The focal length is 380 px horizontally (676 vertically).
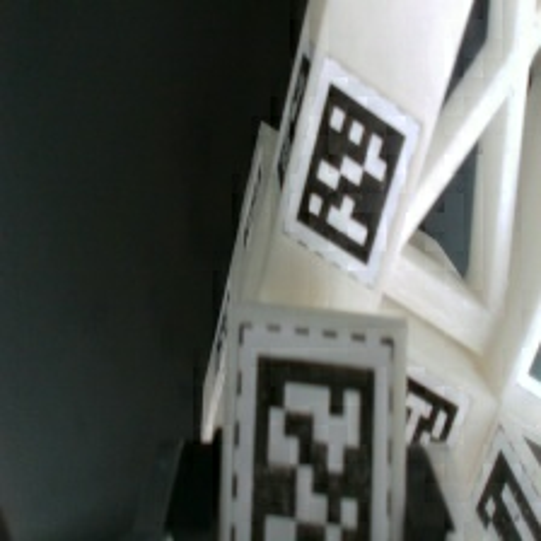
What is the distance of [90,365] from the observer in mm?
223

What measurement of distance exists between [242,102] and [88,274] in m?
0.10

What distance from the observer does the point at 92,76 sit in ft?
0.62

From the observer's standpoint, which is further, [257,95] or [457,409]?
[257,95]

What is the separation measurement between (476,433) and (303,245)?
64 millimetres

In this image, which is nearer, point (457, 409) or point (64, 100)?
point (457, 409)

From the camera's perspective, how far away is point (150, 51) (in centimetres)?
18.7

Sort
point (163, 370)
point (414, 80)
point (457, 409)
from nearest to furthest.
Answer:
point (414, 80) < point (457, 409) < point (163, 370)

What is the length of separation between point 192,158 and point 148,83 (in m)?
0.03

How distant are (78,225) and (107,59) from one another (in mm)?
53

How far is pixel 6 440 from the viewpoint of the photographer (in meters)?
0.23

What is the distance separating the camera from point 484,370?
0.388ft

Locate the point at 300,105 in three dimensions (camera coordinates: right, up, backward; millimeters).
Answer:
(7, 23, -97)

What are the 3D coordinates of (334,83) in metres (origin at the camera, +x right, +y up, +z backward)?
(0.015, 0.025, -0.092)

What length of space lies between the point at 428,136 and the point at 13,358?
0.23 m

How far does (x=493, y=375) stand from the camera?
4.57 inches

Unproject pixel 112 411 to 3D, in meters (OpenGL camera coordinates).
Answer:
(-0.097, -0.049, -0.230)

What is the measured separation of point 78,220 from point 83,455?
86 mm

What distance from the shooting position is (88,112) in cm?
19.2

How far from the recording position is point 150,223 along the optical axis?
0.21 metres

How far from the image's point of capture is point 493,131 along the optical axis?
0.11m

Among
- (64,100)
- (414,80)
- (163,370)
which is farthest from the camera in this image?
(163,370)

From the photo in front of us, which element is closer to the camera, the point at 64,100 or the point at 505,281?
the point at 505,281
